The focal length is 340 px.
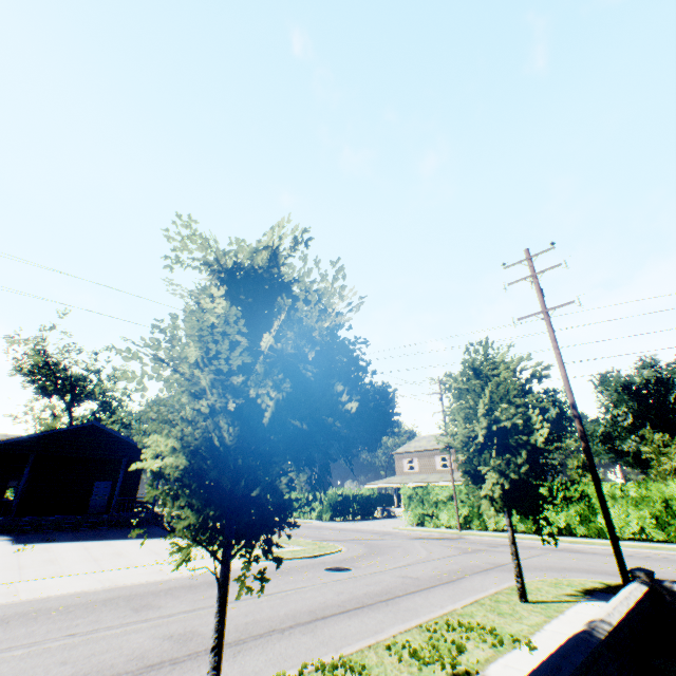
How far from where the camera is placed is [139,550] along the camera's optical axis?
54.4ft

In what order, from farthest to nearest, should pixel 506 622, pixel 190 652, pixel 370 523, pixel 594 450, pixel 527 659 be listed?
pixel 594 450 → pixel 370 523 → pixel 506 622 → pixel 190 652 → pixel 527 659

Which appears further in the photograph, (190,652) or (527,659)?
(190,652)

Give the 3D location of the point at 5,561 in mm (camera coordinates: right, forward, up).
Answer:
(-13667, 13906, -9191)

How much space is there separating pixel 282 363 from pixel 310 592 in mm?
9345

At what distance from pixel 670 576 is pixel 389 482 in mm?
34075

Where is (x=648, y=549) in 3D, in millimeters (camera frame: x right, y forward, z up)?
(15191, 16562, -10377)

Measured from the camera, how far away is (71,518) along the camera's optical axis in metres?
20.5

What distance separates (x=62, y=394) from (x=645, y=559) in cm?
5991

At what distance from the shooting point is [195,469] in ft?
14.0

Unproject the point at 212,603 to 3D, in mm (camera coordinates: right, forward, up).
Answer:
(-3411, 9211, -7239)

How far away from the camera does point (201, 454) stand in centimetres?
477

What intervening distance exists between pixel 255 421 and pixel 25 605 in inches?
410

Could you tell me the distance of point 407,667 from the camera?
5547 millimetres

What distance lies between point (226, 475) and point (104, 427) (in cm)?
2375

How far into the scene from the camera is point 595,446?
63.2 meters

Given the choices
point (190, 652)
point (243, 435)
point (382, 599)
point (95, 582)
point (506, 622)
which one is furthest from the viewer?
point (95, 582)

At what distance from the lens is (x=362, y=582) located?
37.1 ft

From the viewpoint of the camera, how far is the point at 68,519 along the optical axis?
2070 cm

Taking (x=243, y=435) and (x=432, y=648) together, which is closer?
(x=243, y=435)

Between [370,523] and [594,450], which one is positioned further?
[594,450]

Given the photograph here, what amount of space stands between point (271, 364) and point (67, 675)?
6.52 meters

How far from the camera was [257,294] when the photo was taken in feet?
18.0
